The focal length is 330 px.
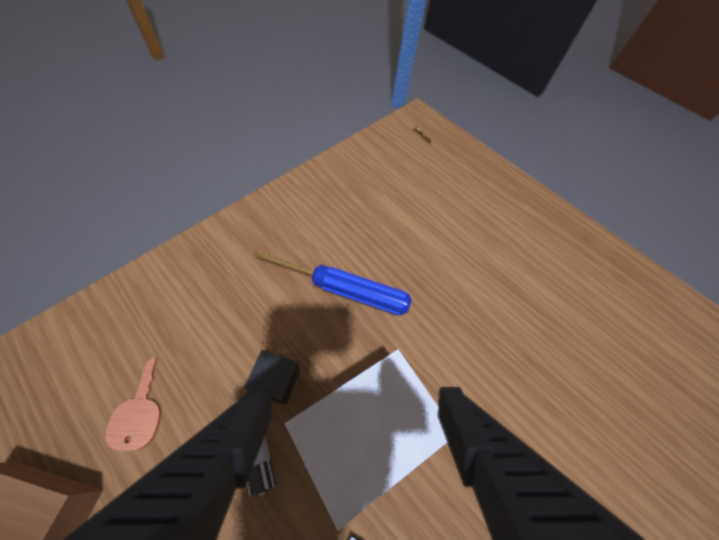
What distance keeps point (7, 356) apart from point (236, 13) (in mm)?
2272

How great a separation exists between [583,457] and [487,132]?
61.85 inches

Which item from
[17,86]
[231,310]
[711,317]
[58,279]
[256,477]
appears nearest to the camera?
[256,477]

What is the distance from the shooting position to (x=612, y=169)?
145.6 cm

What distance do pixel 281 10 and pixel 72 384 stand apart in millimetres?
2326

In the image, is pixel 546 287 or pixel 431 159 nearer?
pixel 546 287

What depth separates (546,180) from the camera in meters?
1.395

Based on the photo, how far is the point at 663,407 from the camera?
22.4 cm

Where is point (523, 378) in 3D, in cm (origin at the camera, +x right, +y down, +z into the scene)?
(11.2, 7.4, 22.7)

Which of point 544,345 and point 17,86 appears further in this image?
point 17,86

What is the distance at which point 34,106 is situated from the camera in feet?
4.593

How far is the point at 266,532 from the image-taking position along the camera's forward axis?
0.178 m

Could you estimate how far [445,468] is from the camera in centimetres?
19.8

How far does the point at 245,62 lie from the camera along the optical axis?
164.7 centimetres

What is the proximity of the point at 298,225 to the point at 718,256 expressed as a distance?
1725 millimetres

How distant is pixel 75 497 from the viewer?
16.3cm

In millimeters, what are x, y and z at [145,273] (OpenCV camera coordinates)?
(-158, 3, 245)
